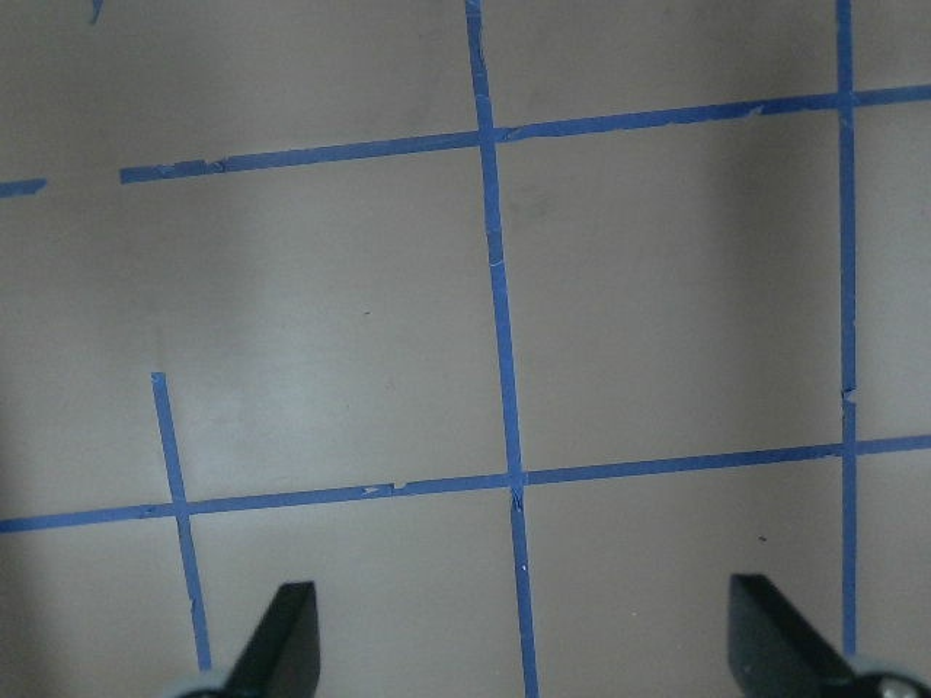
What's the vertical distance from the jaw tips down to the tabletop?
31.9 cm
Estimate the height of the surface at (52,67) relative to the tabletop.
0.0 cm
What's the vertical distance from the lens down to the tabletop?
46.8 cm
